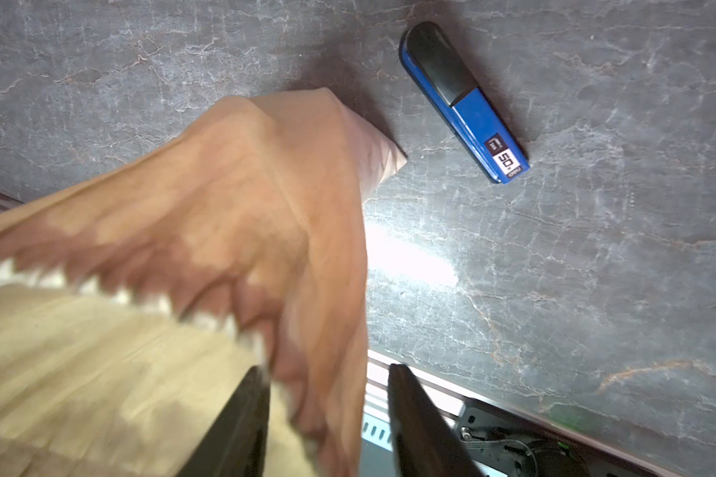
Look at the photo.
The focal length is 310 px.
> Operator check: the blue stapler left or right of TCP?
Right for the blue stapler.
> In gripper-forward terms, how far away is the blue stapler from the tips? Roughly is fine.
Still 197 mm.
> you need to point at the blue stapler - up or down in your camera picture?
The answer is up.
